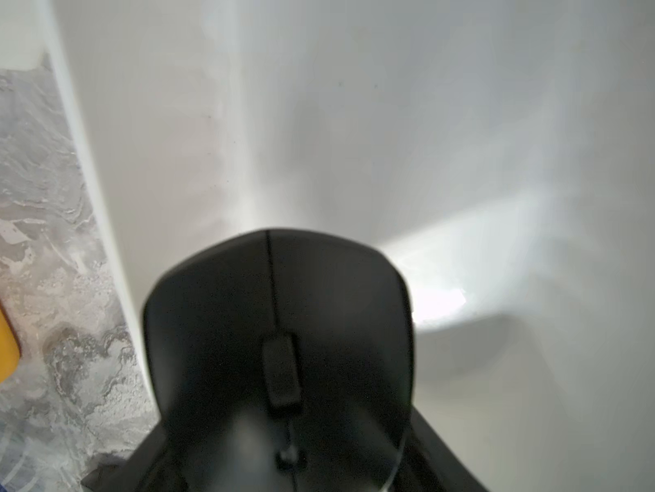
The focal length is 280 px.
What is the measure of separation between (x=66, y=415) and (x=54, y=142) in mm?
268

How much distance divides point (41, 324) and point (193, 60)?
25.8 centimetres

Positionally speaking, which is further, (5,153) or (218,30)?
(5,153)

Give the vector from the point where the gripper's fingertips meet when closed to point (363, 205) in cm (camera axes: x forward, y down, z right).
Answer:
(3.4, -6.6, 2.7)

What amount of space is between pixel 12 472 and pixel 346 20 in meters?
0.630

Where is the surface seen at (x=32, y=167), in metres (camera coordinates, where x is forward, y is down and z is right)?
(0.161, -0.049, -0.199)

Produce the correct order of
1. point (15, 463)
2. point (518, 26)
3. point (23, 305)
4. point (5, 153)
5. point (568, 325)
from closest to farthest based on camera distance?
point (518, 26), point (568, 325), point (5, 153), point (23, 305), point (15, 463)

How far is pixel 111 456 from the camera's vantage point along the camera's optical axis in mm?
264

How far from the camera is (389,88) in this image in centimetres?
11.3

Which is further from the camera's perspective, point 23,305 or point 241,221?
point 23,305

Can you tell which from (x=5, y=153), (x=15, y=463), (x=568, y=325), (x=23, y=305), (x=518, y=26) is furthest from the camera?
(x=15, y=463)

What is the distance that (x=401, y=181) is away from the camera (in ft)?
0.404

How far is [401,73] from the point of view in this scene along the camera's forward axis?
111 mm

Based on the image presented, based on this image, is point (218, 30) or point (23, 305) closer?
point (218, 30)

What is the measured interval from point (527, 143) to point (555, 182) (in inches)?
0.71

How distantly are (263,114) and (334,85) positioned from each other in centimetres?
3.4

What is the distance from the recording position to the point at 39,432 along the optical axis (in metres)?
0.281

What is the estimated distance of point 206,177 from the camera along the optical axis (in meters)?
0.140

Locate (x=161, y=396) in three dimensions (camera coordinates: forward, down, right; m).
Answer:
(0.051, 0.028, -0.033)

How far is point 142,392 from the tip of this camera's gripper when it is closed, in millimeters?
202

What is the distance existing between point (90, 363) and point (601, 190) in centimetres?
34.7

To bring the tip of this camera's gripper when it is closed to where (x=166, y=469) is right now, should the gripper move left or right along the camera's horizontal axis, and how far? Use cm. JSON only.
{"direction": "left", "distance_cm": 2.4}

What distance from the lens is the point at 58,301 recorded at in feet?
0.658

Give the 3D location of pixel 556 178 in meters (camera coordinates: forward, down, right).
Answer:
(0.117, -0.024, 0.087)

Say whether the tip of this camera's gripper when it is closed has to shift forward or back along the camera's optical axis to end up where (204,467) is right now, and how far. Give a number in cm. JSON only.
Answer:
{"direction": "back", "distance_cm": 4.2}

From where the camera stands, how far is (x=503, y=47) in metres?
0.106

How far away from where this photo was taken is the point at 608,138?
11.1 cm
